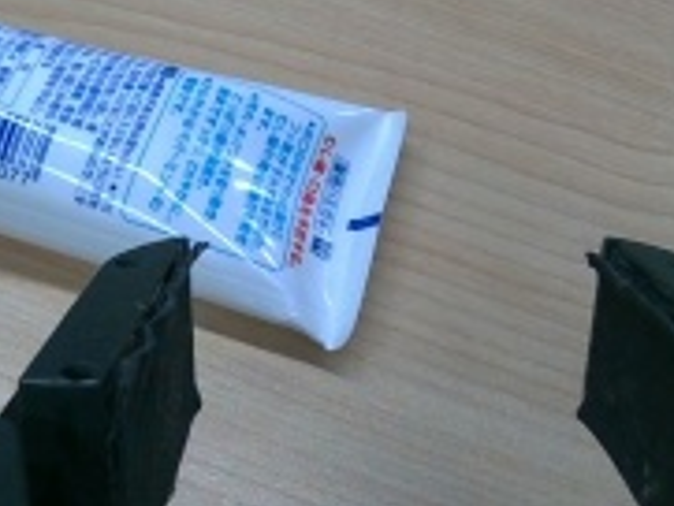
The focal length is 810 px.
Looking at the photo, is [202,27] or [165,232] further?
[202,27]

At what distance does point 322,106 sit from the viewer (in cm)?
17.8

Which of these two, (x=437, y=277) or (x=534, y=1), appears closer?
(x=437, y=277)

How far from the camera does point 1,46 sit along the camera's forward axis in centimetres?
15.8

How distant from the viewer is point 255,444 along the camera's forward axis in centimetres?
14.7

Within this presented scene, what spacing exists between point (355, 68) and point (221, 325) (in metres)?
0.079

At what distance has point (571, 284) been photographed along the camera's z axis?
0.169 metres

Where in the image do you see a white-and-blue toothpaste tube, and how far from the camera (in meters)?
(1, 109), 0.151 meters

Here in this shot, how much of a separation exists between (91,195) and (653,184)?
123 mm

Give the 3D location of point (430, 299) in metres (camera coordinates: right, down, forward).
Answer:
(0.019, 0.009, 0.166)

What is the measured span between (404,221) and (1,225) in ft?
0.271

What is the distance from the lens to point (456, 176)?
184mm

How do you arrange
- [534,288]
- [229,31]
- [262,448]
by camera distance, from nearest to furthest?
[262,448]
[534,288]
[229,31]

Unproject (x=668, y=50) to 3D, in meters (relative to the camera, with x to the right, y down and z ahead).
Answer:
(0.086, -0.053, 0.211)

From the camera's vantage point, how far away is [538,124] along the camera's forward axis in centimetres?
19.5

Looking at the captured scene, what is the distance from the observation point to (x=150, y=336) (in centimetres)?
8.1

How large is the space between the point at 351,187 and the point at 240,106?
1.14 inches

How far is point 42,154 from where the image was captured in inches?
5.90
